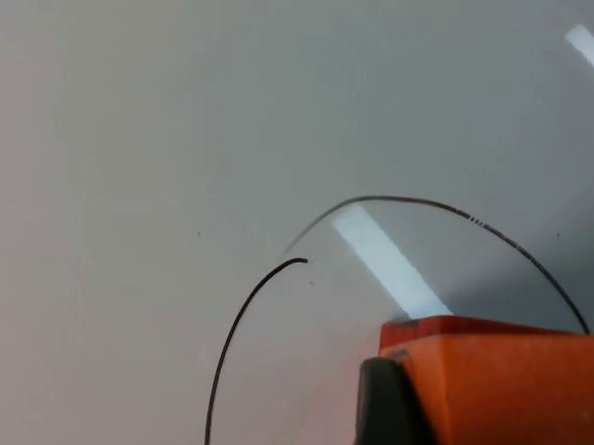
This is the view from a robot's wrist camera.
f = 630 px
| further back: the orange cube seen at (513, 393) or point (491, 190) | Point (491, 190). |
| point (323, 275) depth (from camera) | 19.8 centimetres. |
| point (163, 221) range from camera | 19.6 centimetres. |
